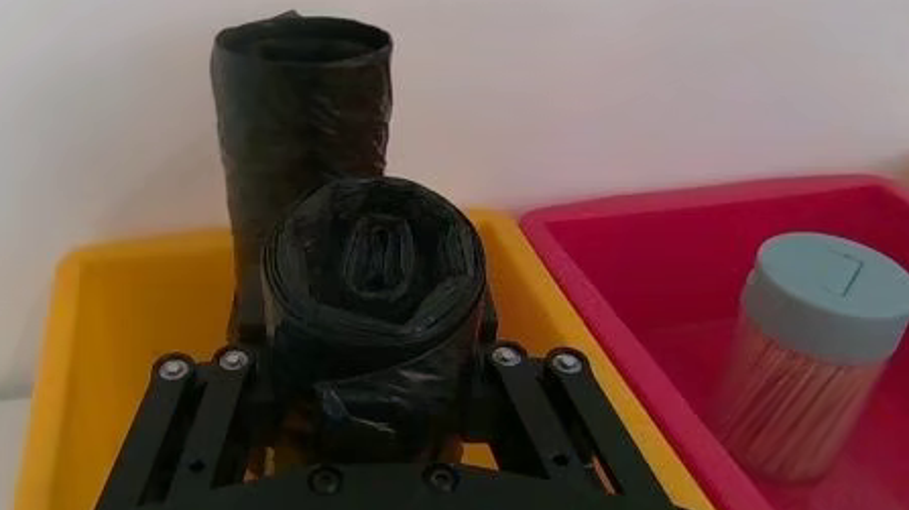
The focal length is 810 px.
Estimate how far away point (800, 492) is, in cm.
29.4
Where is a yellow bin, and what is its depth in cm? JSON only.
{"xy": [133, 301], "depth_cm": 31.4}
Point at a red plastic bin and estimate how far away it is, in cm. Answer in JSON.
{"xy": [653, 265], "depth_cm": 35.3}
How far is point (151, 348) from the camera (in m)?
0.322
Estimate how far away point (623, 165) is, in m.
0.368
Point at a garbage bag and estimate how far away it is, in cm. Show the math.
Location: (373, 265)
Opposite edges: (267, 320), (480, 320)
Size in the image = 480 - 267 = 213 px
True size ≈ 4.0 cm
Depth = focal length × true size / size in the image = 810 × 4.0 / 213 = 15.2 cm
